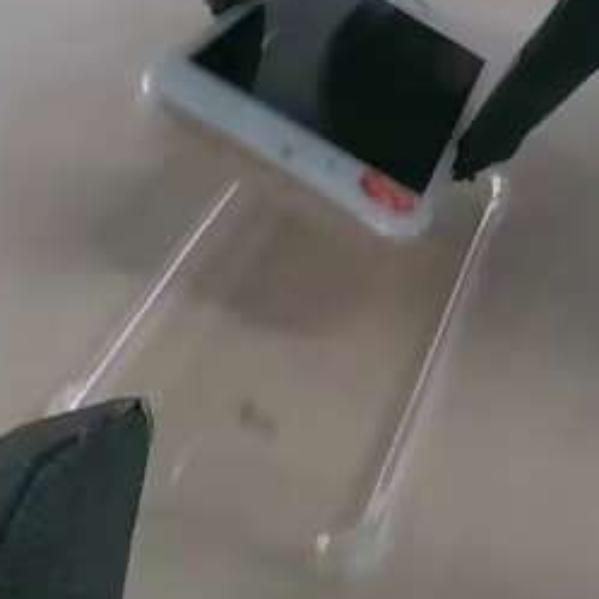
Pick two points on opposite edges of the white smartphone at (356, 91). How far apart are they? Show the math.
True size ≈ 5.5 cm
Edges: (227, 15), (453, 148)
Apparent size = √((453 − 227)² + (148 − 15)²) = 262 px
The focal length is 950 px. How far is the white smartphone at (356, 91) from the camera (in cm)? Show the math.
Distance = focal length × true size ÷ apparent size = 950 × 5.5 ÷ 262 = 19.9 cm
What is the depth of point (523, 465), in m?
0.18
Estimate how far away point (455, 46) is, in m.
0.23
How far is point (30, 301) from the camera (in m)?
0.18
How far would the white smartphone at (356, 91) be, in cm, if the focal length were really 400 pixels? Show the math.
Distance = focal length × true size ÷ apparent size = 400 × 5.5 ÷ 262 = 8.4 cm
